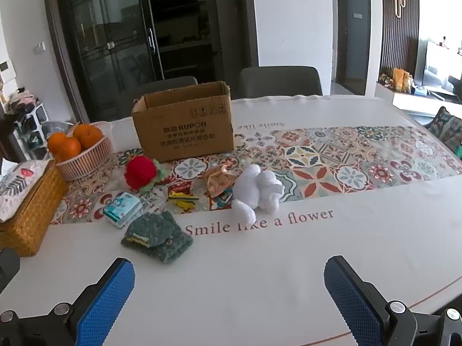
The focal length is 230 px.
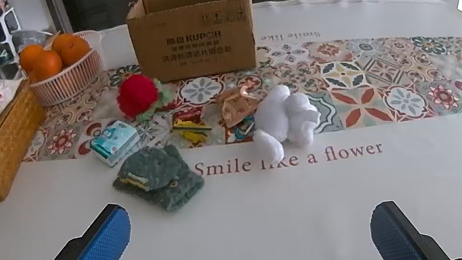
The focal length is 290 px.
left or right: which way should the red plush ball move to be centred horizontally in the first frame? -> right
